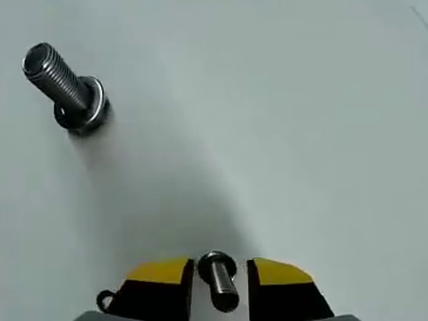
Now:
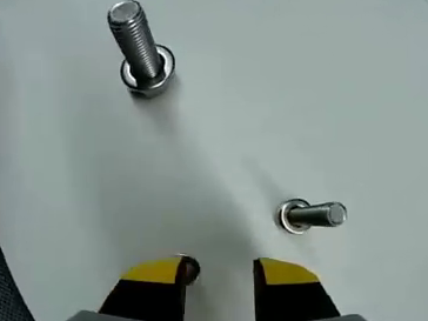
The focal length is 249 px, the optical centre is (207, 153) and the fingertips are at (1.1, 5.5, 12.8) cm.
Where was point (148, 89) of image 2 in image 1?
[82, 125]
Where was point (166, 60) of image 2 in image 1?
[96, 93]
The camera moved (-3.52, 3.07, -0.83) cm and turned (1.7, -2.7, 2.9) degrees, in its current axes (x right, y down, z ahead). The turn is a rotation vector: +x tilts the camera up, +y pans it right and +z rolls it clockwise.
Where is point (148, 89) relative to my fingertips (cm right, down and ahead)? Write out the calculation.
In image 1: (82, 125)
Lens distortion: too large to triangulate
Depth by eye ~ 15.1 cm
Right of the camera ~ -3.7 cm
Down from the camera ~ -4.0 cm
Offset = (right, down, depth) - fingertips = (-3.7, -4.0, 15.1) - (1.1, 5.5, 12.8) = (-4.8, -9.5, 2.3) cm
Is that point where the fingertips would close? no
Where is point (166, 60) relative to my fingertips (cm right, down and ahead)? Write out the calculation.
In image 1: (96, 93)
Lens distortion: too large to triangulate
Depth by eye ~ 15.2 cm
Right of the camera ~ -2.7 cm
Down from the camera ~ -6.0 cm
Offset = (right, down, depth) - fingertips = (-2.7, -6.0, 15.2) - (1.1, 5.5, 12.8) = (-3.8, -11.5, 2.4) cm
Is that point where the fingertips would close? no
